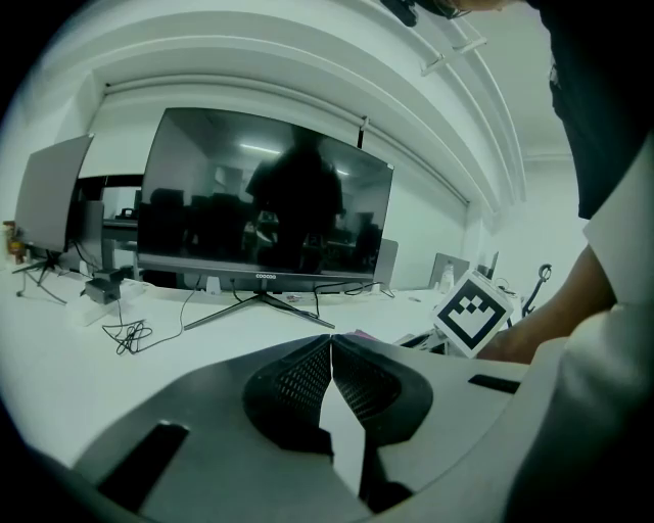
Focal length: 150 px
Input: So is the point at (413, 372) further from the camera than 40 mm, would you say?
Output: Yes
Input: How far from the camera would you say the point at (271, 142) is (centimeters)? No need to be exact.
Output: Approx. 27 cm
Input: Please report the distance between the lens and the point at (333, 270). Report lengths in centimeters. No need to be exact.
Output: Approx. 40 cm
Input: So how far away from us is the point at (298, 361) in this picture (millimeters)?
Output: Approx. 70 mm
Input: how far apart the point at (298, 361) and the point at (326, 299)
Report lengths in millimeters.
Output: Approx. 465 mm
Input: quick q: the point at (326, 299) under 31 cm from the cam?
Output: No
